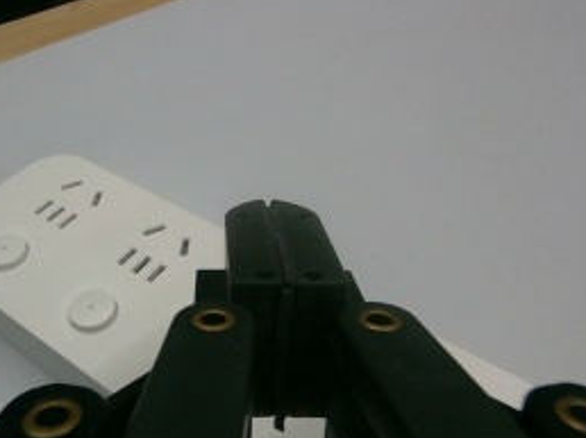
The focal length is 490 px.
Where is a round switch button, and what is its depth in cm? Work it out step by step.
Pixel: (91, 314)
Edges: (77, 326), (109, 294)
Size in the image = sqrt((109 - 77)^2 + (326 - 294)^2) = 45 px
Physical size ≈ 1.3 cm
Distance from the camera = focal length * physical size / size in the image = 490 * 1.3 / 45 = 14.2 cm
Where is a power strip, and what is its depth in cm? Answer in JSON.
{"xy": [71, 255], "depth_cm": 16.5}
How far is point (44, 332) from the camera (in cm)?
14.7
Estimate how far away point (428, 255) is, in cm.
20.5
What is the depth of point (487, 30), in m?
0.32
